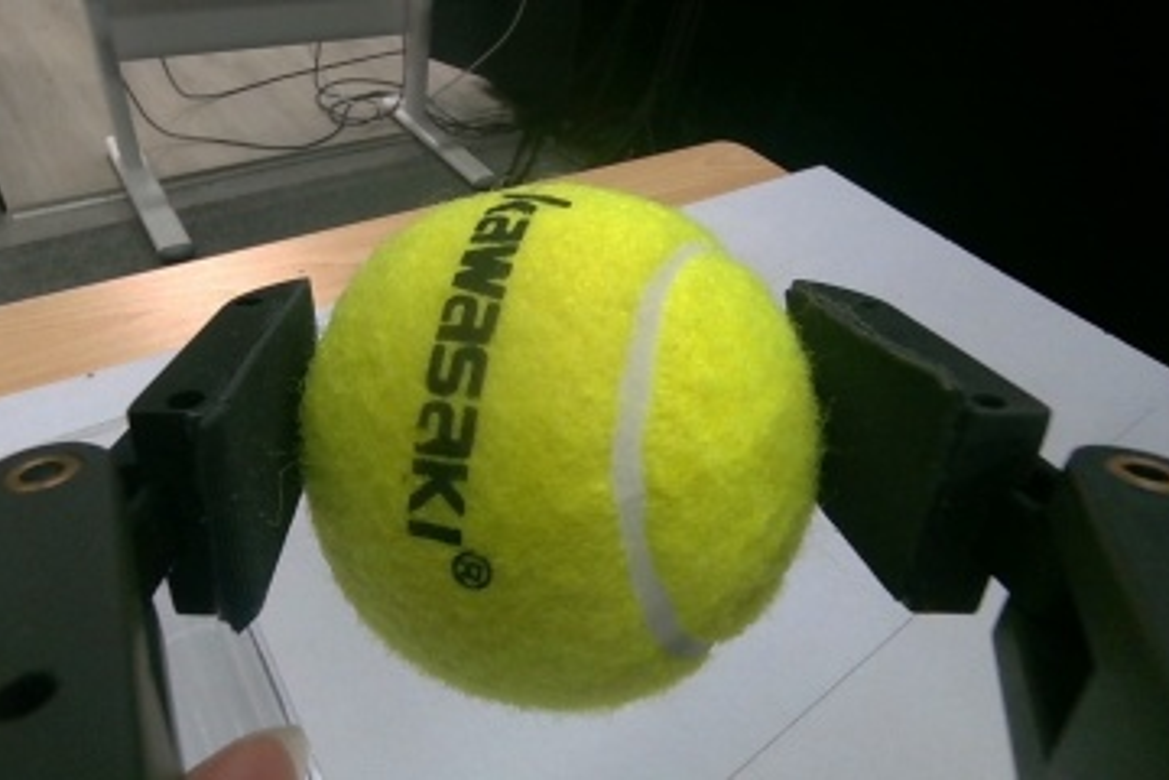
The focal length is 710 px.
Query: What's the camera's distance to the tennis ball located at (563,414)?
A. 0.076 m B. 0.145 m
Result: A
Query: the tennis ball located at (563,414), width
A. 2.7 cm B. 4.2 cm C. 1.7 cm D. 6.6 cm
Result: D
